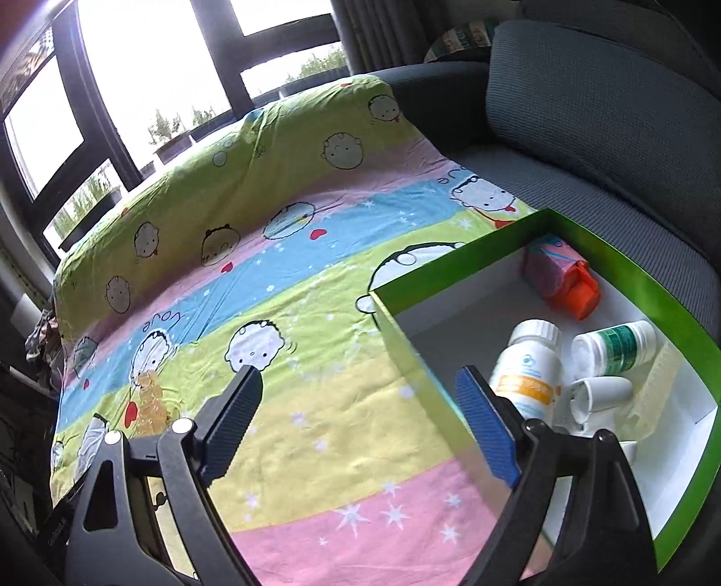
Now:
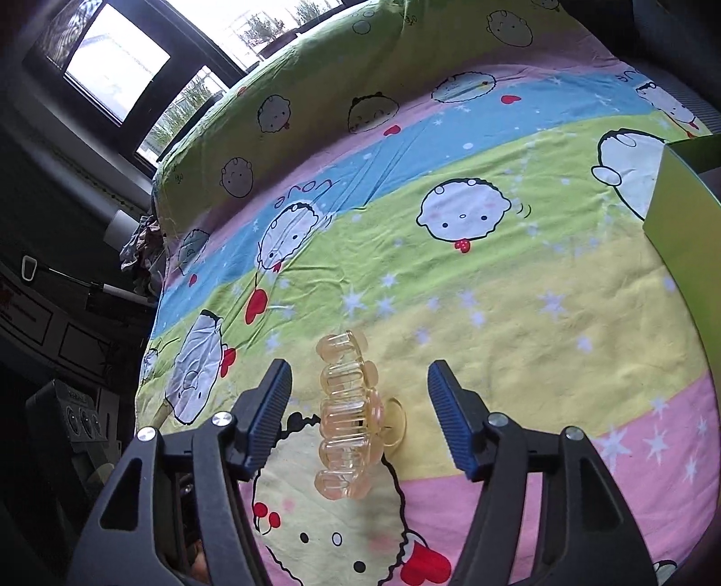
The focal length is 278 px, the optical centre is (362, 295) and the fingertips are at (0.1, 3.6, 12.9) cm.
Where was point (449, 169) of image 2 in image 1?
[252, 311]
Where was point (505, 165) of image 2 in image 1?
[289, 307]
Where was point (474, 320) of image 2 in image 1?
[250, 431]
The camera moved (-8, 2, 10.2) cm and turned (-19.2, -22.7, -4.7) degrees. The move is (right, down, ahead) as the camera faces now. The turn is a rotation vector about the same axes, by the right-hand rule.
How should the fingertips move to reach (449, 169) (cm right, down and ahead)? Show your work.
In image 1: (252, 311)
Lens distortion: too large to triangulate
Estimated depth ≈ 23.3 cm
Right of the camera ≈ 8.2 cm
Down from the camera ≈ -11.8 cm
From the fingertips = (right, down, depth) - fingertips = (8.2, -11.8, 23.3) - (0.1, 3.6, 12.9) = (8.1, -15.4, 10.4) cm
If I closed now, would that point be between the fingertips? no
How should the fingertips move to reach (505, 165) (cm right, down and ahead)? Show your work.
In image 1: (289, 307)
Lens distortion: too large to triangulate
Estimated depth ≈ 19.9 cm
Right of the camera ≈ 12.5 cm
Down from the camera ≈ -11.3 cm
From the fingertips = (right, down, depth) - fingertips = (12.5, -11.3, 19.9) - (0.1, 3.6, 12.9) = (12.4, -14.9, 7.0) cm
If I closed now, would that point be between the fingertips? no
